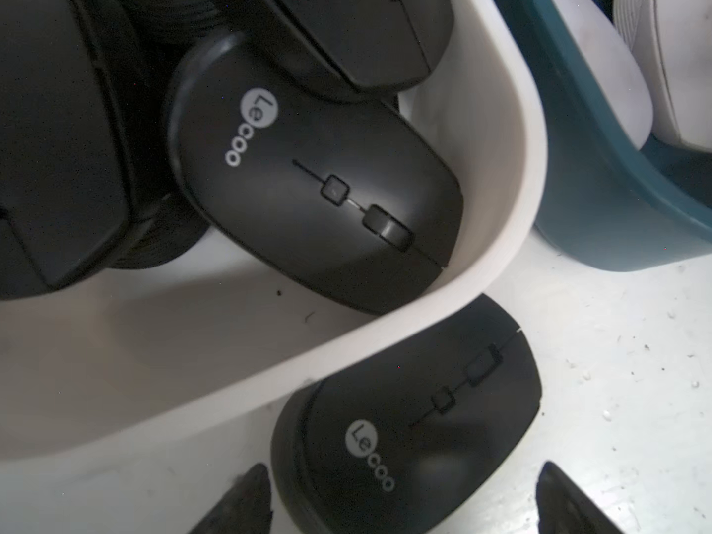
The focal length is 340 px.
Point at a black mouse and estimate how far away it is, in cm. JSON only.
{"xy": [389, 440], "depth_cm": 9.8}
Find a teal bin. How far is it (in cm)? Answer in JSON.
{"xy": [657, 205], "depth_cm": 8.4}
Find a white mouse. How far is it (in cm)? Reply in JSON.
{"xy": [693, 39], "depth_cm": 14.5}
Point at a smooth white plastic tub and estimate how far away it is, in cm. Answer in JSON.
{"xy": [151, 327], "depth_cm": 12.4}
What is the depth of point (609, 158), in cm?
8.6
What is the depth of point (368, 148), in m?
0.10
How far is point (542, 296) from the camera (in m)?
0.14
